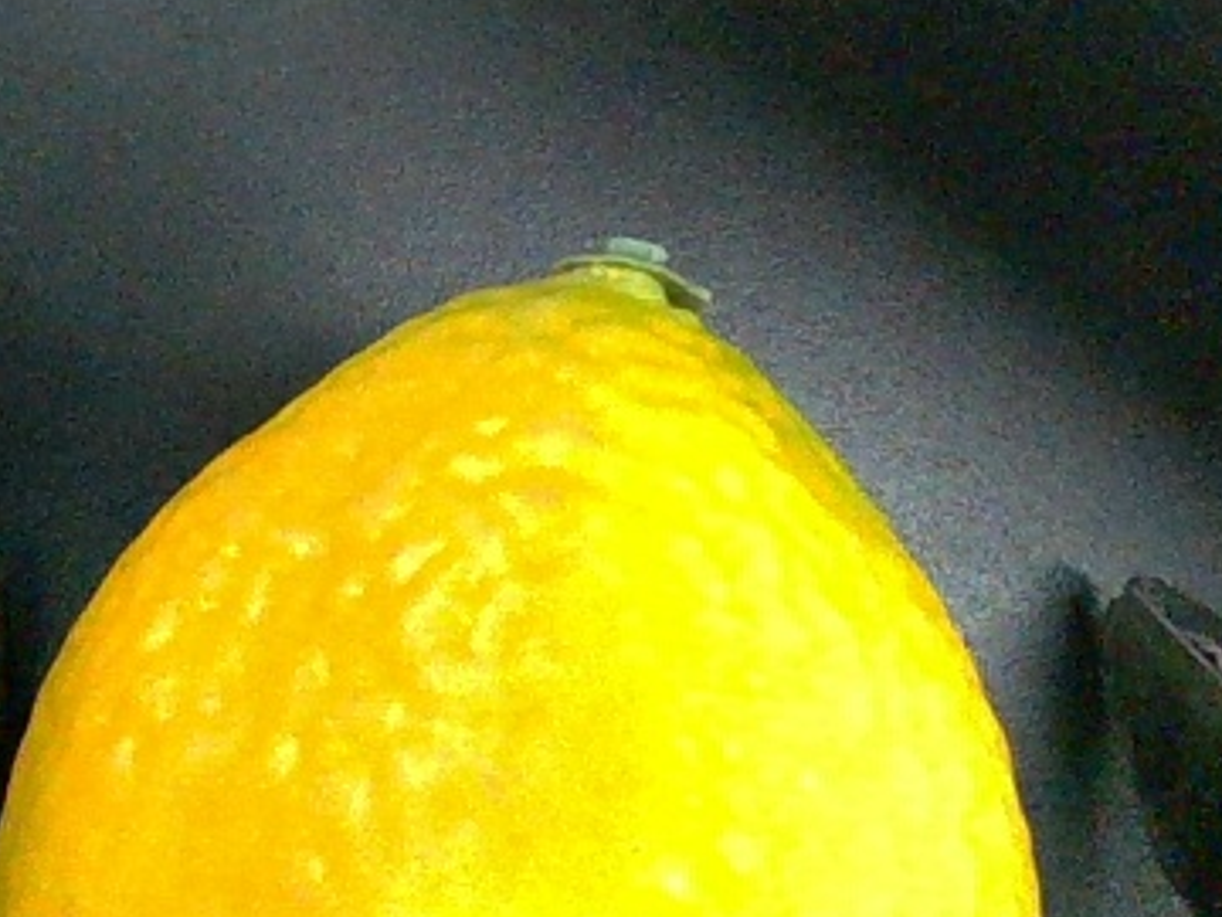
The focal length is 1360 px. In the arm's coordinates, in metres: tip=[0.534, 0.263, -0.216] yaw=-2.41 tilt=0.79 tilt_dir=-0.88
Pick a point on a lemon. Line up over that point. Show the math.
Lemon: at (517, 725)
Where the gripper would land: (535, 633)
Offset right in the image ≈ -0.006 m
Offset up in the image ≈ -0.005 m
Image right, in the arm's axes = (cos(yaw), sin(yaw)) = (cos(-2.41), sin(-2.41)) = (-0.744, -0.668)
Image up, in the arm's axes = (-sin(yaw), cos(yaw)) = (0.668, -0.744)
Move = offset right × image right + offset up × image up = -0.006 × (-0.744, -0.668) + (-0.005) × (0.668, -0.744) = (0.001, 0.008) m
Goal = tip + move = (0.534, 0.263) + (0.001, 0.008) = (0.535, 0.271) m
Distance to move = √(0.001² + 0.008²) = 0.008 m
Lined up already (within 0.02 m)? 0.008 < 0.02, so yes
